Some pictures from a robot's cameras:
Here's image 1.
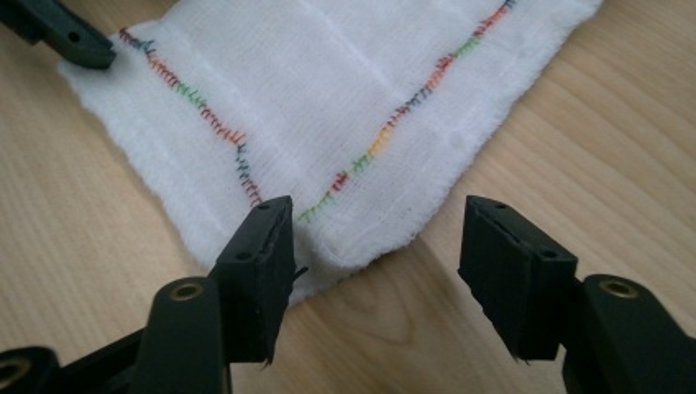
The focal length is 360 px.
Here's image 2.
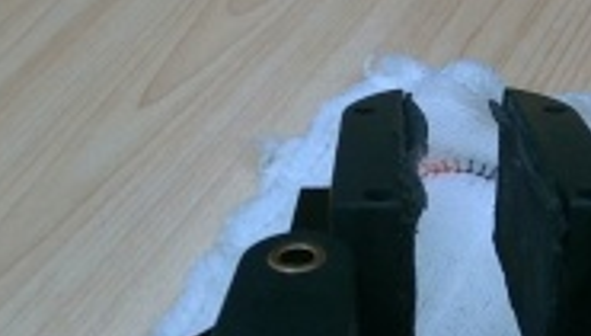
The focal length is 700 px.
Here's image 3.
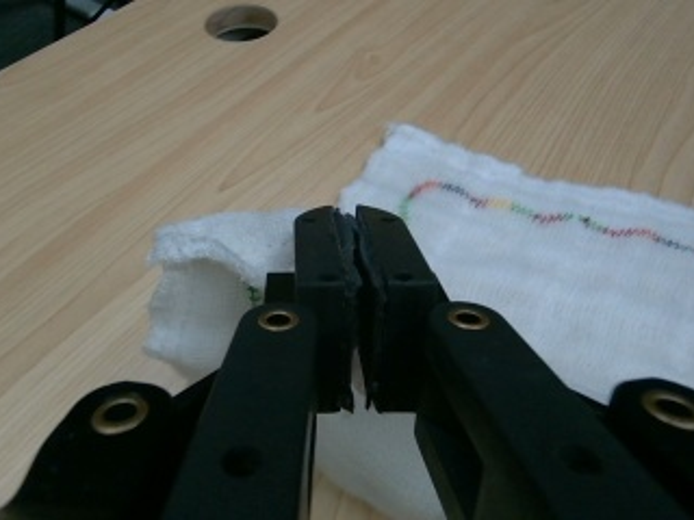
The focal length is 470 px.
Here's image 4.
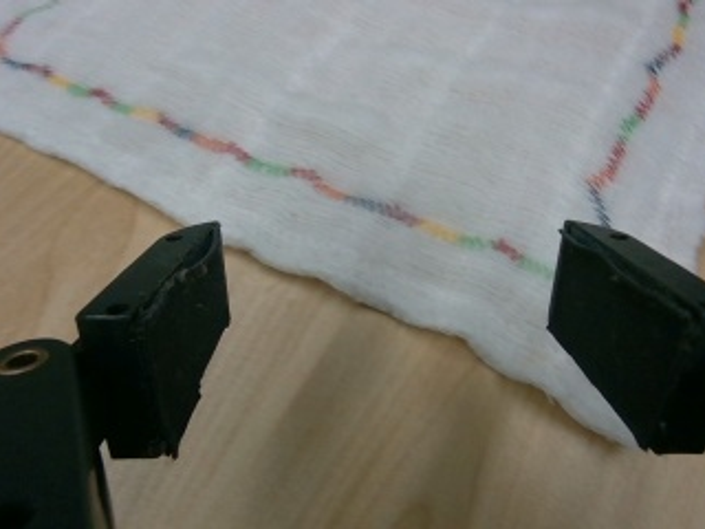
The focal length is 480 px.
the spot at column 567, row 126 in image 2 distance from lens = 89 millimeters
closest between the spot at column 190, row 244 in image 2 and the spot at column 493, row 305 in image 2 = the spot at column 493, row 305 in image 2
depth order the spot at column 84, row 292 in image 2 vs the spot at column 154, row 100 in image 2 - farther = the spot at column 154, row 100 in image 2
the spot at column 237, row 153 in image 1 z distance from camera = 108 millimeters
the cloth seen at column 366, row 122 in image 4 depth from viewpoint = 165 millimeters
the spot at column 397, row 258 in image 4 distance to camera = 142 millimeters
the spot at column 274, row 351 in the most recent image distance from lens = 132 millimeters
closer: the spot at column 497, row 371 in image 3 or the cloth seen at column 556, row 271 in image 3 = the spot at column 497, row 371 in image 3
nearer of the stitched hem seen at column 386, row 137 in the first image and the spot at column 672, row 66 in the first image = the stitched hem seen at column 386, row 137 in the first image
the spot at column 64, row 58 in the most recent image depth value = 186 millimeters
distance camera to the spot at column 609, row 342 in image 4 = 85 millimeters
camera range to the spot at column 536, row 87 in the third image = 283 millimeters
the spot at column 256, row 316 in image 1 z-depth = 66 millimeters
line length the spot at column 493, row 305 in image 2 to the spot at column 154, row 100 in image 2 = 109 millimeters
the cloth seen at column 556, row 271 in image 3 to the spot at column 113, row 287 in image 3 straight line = 187 millimeters
